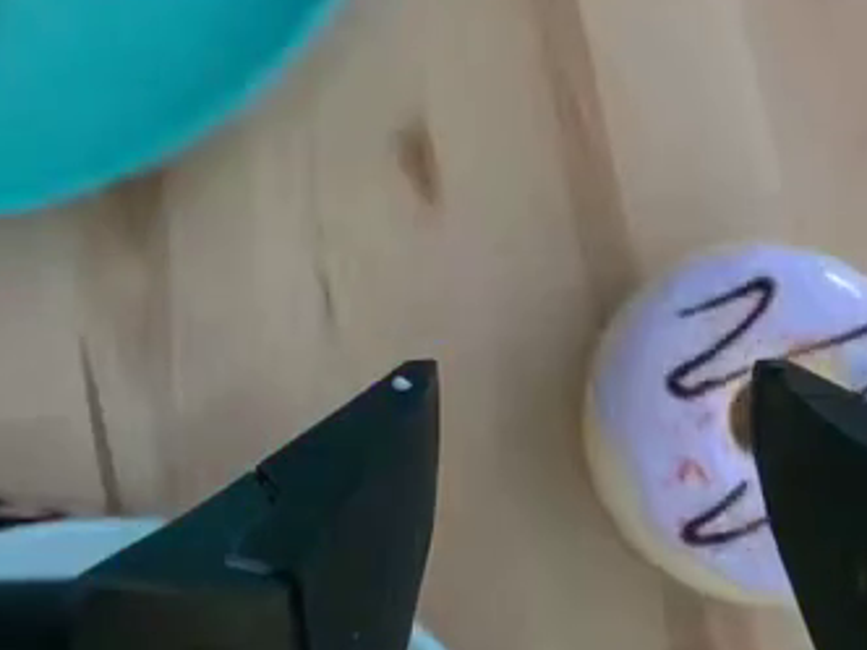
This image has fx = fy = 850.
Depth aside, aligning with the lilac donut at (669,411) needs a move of 0.019 m to the right and 0.039 m down.
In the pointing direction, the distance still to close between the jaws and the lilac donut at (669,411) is 0.064 m.
